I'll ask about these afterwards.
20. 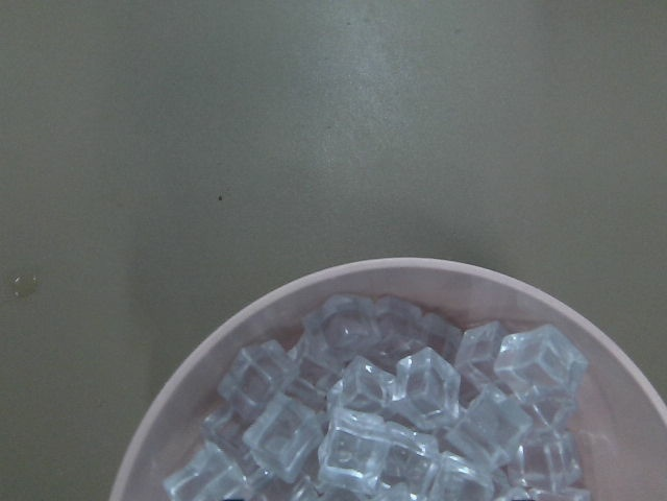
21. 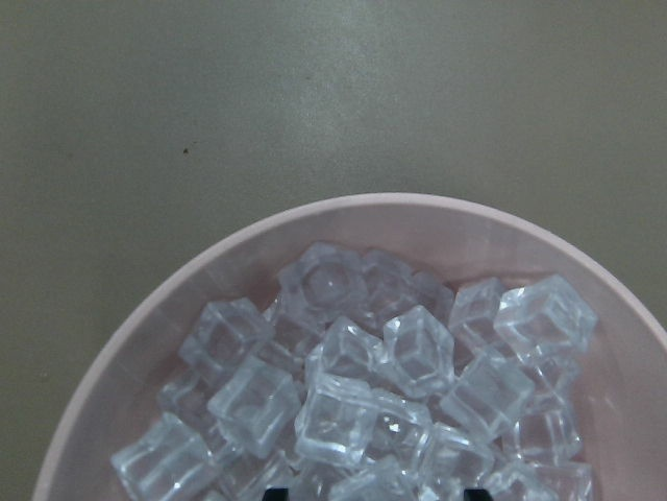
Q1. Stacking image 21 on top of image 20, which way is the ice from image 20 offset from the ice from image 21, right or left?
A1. right

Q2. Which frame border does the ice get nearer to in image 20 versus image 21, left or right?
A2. right

